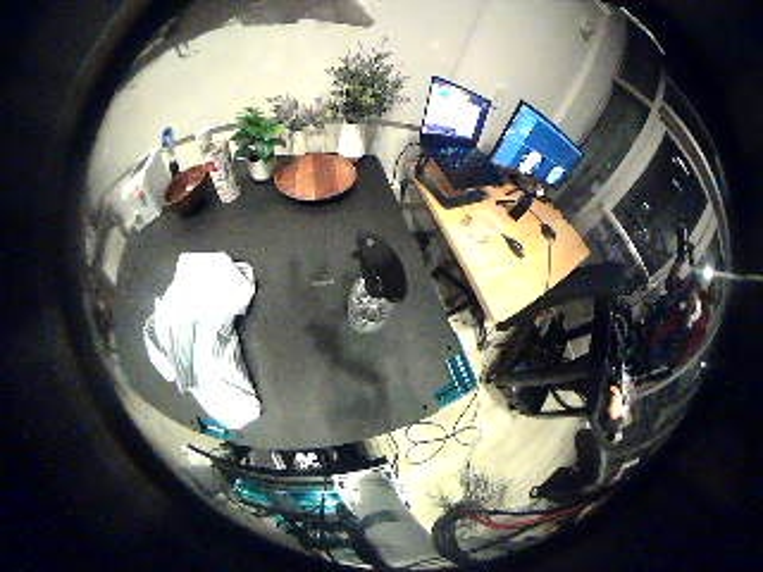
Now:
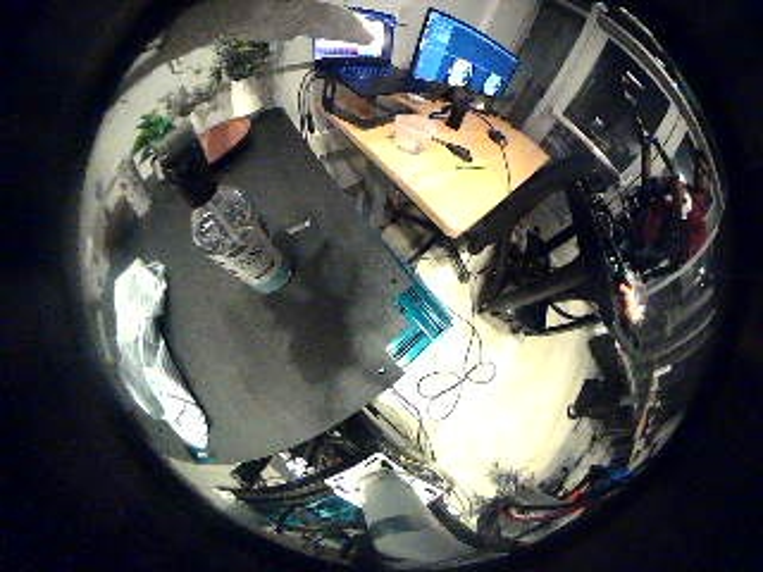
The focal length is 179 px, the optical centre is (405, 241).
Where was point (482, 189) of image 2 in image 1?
[525, 286]
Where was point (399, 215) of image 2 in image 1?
[441, 272]
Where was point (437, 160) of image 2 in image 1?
[496, 253]
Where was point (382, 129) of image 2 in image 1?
[458, 211]
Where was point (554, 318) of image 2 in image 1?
[551, 404]
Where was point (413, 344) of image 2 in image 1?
[446, 394]
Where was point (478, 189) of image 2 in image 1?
[521, 285]
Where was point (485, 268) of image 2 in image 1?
[504, 342]
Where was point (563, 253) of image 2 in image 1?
[580, 345]
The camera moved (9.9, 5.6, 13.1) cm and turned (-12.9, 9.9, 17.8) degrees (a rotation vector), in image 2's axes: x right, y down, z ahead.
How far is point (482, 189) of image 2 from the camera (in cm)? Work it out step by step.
Same point in image 1: (525, 286)
Lens distortion: too large to triangulate
Depth: about 47.1 cm
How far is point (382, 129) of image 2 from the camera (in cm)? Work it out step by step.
Same point in image 1: (458, 211)
Lens distortion: too large to triangulate
Depth: about 51.9 cm
